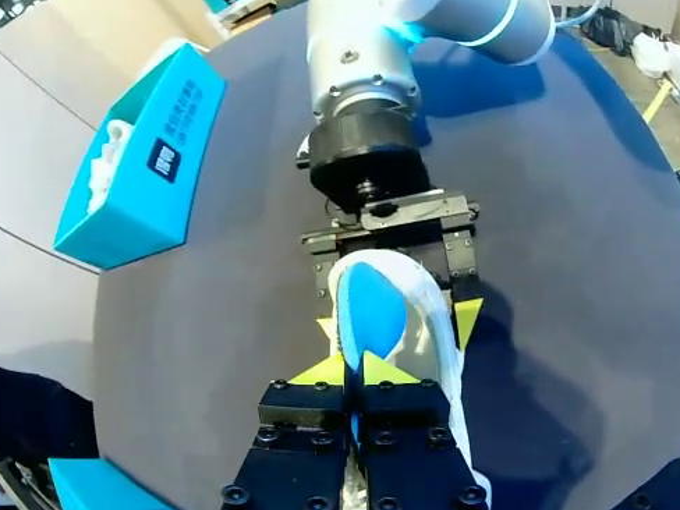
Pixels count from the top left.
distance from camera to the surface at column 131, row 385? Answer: The camera is 34.9 cm from the surface at column 131, row 385.
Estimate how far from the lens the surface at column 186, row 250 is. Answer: Approximately 37.8 cm.
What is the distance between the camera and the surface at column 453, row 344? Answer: About 14.9 cm from the camera.
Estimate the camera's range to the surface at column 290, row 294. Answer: About 29.0 cm from the camera.
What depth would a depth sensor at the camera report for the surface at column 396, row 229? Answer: I'd estimate 20.5 cm.
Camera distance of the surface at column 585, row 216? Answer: Roughly 19.8 cm from the viewpoint.
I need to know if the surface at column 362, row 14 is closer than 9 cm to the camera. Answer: Nope.
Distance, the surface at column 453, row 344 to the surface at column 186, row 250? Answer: Roughly 36.6 cm in a straight line.
